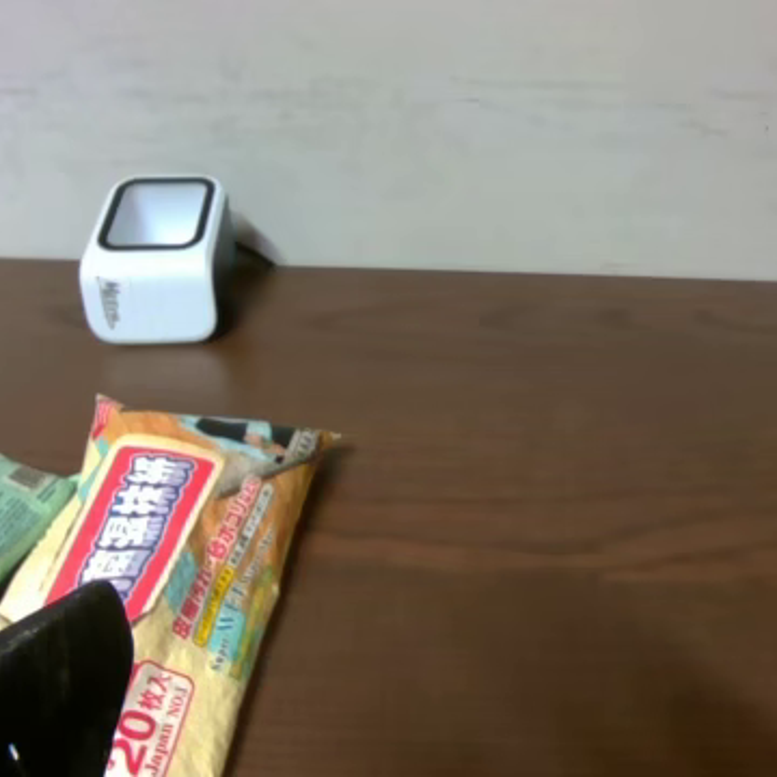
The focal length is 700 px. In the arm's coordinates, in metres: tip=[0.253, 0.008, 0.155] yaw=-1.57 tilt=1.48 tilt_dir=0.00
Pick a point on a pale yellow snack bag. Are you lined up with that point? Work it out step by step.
Pale yellow snack bag: at (173, 525)
Going straight down, the gripper lands: below the picture
Error right in the picture ~ -0.117 m
Error up in the picture ~ 0.143 m
Picture right, in the arm's axes = (cos(yaw), sin(yaw)) = (cos(-1.57), sin(-1.57)) = (0.001, -1.000)
Picture up, in the arm's axes = (-sin(yaw), cos(yaw)) = (1.000, 0.001)
Move = error right * picture right + error up * picture up = -0.117 * (0.001, -1.000) + 0.143 * (1.000, 0.001) = (0.143, 0.117) m
Target = tip + move = (0.253, 0.008) + (0.143, 0.117) = (0.396, 0.125) m
Length of the move = sqrt(0.143**2 + 0.117**2) = 0.185 m
Lined up (within 0.02 m)? 0.185 >= 0.02, so no
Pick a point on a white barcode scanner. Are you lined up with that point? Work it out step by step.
White barcode scanner: at (160, 249)
Going straight down, the gripper lands: below the picture
Error right in the picture ~ -0.211 m
Error up in the picture ~ 0.385 m
Picture right, in the arm's axes = (cos(yaw), sin(yaw)) = (cos(-1.57), sin(-1.57)) = (0.001, -1.000)
Picture up, in the arm's axes = (-sin(yaw), cos(yaw)) = (1.000, 0.001)
Move = error right * picture right + error up * picture up = -0.211 * (0.001, -1.000) + 0.385 * (1.000, 0.001) = (0.385, 0.211) m
Target = tip + move = (0.253, 0.008) + (0.385, 0.211) = (0.638, 0.219) m
Length of the move = sqrt(0.385**2 + 0.211**2) = 0.439 m
Lined up (within 0.02 m)? 0.439 >= 0.02, so no
